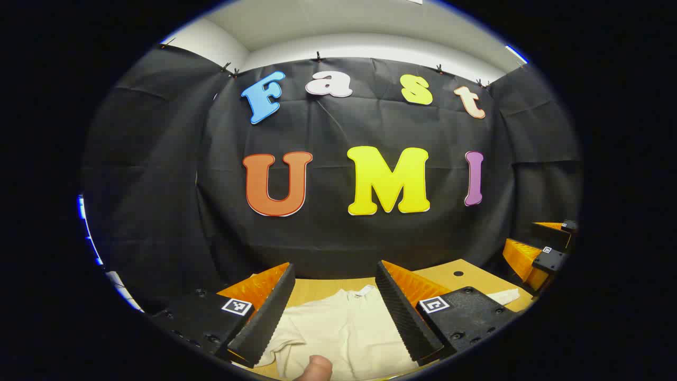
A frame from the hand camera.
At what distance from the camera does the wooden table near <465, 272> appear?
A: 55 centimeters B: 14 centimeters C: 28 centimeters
A
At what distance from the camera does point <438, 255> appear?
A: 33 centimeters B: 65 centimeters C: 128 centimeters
B
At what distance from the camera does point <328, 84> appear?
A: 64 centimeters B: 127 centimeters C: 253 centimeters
A
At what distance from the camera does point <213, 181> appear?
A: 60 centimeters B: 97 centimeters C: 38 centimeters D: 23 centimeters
A
